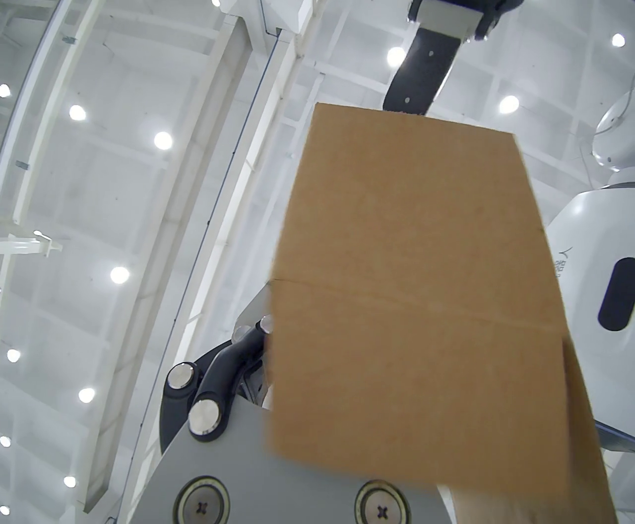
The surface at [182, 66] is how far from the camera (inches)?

126.7 in

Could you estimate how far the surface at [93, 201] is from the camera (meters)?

3.449 m

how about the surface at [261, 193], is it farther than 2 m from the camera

Yes

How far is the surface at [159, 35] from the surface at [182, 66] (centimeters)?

55.7 cm

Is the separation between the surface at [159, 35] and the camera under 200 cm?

No

